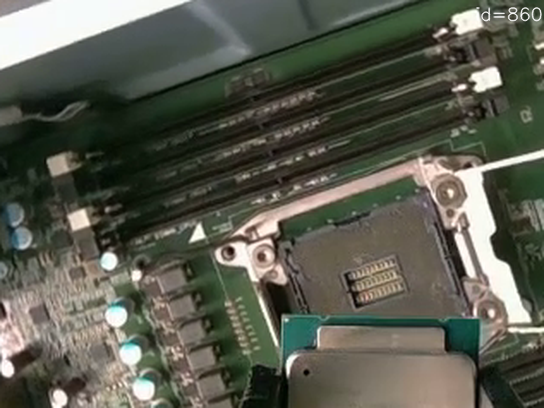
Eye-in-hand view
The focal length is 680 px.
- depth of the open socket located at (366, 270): 251 mm
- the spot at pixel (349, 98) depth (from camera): 245 mm
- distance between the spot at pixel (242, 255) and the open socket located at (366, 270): 46 mm
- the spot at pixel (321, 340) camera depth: 153 mm
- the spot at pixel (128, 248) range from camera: 262 mm
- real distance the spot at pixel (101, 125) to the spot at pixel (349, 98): 92 mm
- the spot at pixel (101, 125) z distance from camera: 257 mm
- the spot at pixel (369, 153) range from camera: 246 mm
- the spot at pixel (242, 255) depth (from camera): 255 mm
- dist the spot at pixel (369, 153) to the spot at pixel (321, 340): 109 mm
